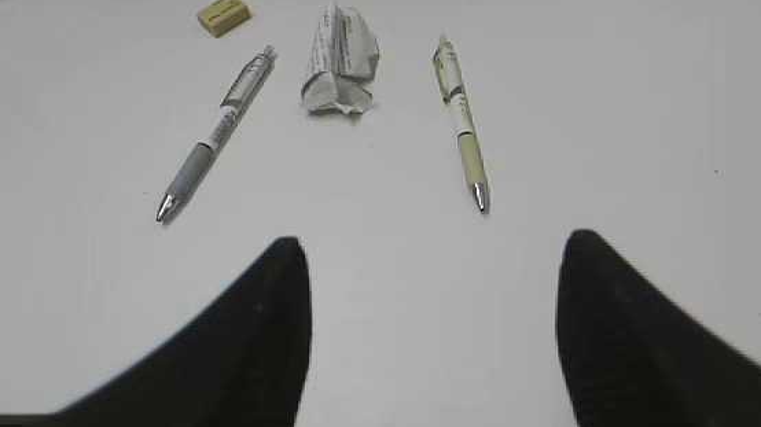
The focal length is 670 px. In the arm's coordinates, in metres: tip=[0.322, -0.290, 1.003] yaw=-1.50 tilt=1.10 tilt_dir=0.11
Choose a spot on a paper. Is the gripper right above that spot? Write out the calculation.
Paper: pixel (338, 61)
Spot straight below the gripper: below the image
Error right in the image ≈ -0.073 m
Error up in the image ≈ 0.259 m
Image right, in the arm's axes = (cos(yaw), sin(yaw)) = (cos(-1.50), sin(-1.50)) = (0.071, -0.997)
Image up, in the arm's axes = (-sin(yaw), cos(yaw)) = (0.997, 0.071)
Move = error right × image right + error up × image up = -0.073 × (0.071, -0.997) + 0.259 × (0.997, 0.071) = (0.253, 0.091) m
New position = tip + move = (0.322, -0.290) + (0.253, 0.091) = (0.575, -0.199) m
Length of the move = √(0.253² + 0.091²) = 0.269 m
Lined up (within 0.02 m)? 0.269 ≥ 0.02, so no
